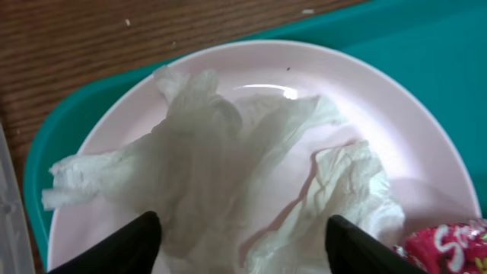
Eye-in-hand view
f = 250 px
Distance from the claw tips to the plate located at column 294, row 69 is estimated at 71 mm.
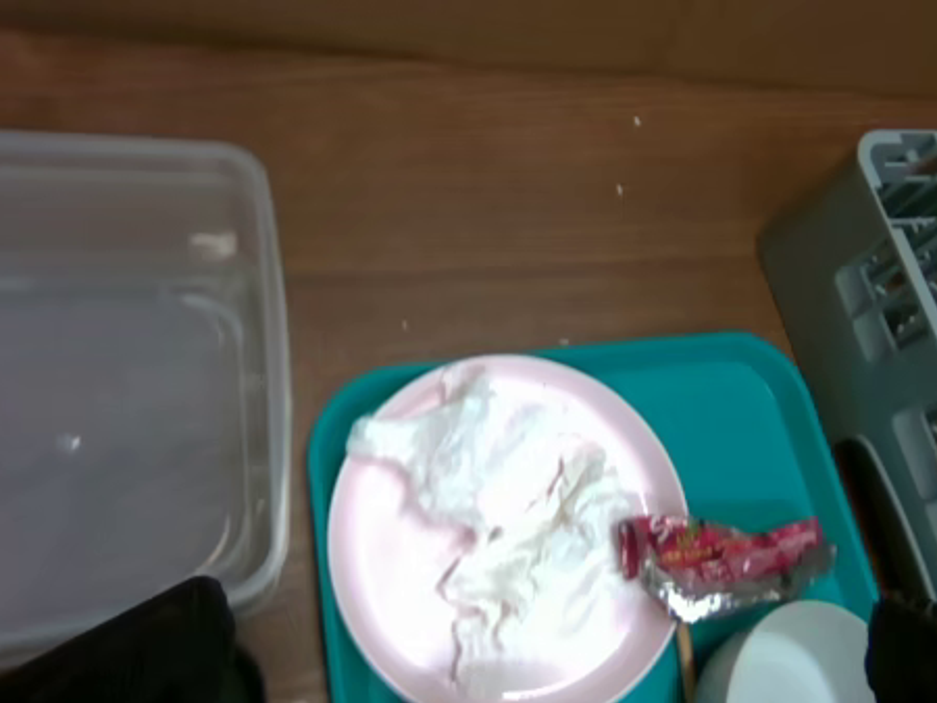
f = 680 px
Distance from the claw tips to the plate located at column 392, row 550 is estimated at 252 mm.
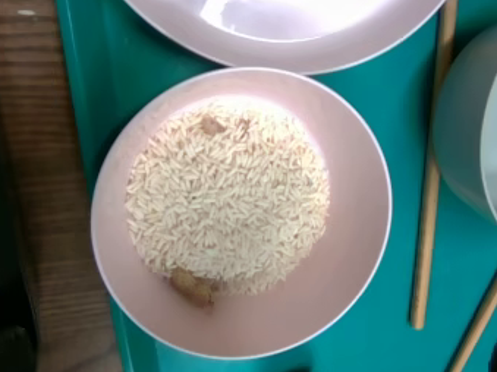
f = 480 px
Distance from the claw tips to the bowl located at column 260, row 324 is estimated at 120 mm.
